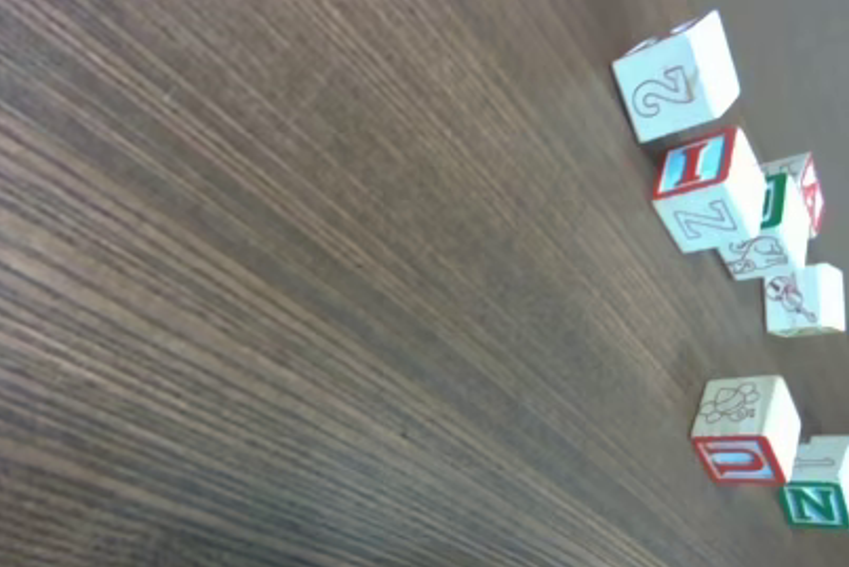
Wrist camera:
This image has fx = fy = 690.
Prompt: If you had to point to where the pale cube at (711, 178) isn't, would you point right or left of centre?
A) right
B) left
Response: B) left

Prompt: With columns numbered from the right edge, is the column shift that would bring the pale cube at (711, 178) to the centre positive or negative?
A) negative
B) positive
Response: B) positive

